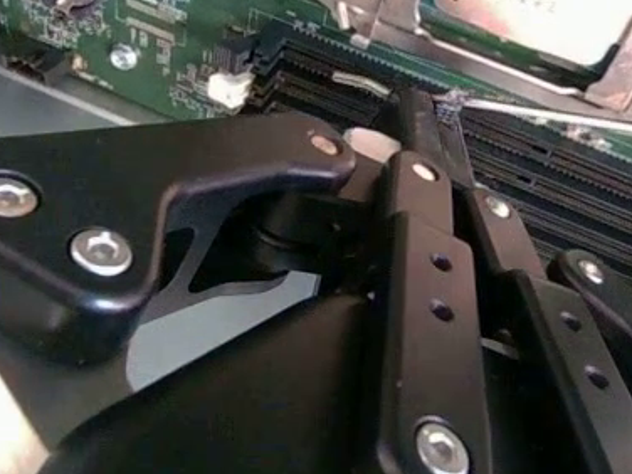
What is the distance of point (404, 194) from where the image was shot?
0.108 metres

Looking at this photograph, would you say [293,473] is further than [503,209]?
No

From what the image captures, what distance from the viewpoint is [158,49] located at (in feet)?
0.614

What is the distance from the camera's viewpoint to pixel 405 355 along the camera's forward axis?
7.2 centimetres

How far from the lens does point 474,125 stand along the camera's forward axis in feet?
0.530

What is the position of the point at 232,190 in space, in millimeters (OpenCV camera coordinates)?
(-12, -7, 96)

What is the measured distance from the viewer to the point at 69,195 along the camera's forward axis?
79 mm

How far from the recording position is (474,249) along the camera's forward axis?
11.3cm

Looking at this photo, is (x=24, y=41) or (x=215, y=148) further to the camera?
(x=24, y=41)

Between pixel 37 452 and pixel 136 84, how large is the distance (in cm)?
15.2

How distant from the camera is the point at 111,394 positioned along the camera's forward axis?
0.072 meters

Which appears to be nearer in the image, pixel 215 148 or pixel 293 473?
pixel 293 473

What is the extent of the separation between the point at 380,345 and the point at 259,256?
0.041 meters

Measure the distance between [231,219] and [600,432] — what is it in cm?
6.2

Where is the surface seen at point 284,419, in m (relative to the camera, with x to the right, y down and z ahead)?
(-0.003, 0.018, 0.070)

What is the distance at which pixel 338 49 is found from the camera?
0.162 metres

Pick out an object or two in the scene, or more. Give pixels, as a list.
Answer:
- thin wire rod [533, 111]

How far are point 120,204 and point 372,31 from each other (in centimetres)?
9.2
